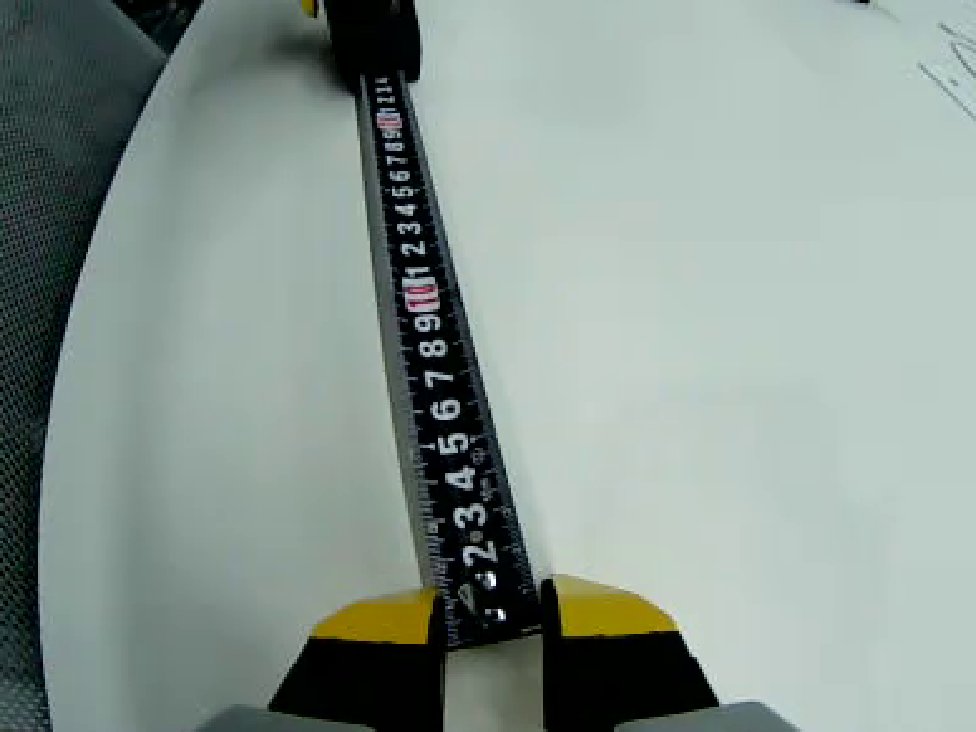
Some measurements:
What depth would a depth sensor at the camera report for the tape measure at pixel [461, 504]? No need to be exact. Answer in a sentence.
Along the camera's viewing axis, the tape measure at pixel [461, 504] is 0.13m out.
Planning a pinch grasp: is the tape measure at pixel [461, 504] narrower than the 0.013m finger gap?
No.
